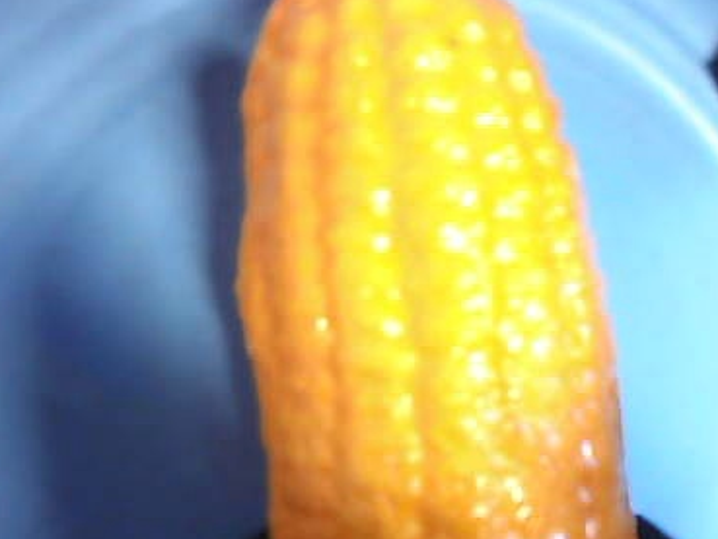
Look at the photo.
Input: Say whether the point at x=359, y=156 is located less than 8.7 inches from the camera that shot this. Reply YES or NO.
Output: YES
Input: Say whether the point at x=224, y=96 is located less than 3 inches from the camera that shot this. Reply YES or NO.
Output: NO
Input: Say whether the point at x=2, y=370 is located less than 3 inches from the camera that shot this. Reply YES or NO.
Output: NO
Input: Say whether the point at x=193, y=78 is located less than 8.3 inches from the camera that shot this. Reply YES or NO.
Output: YES
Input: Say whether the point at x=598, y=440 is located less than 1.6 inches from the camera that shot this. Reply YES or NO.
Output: NO
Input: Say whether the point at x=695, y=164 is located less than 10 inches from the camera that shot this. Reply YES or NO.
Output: YES
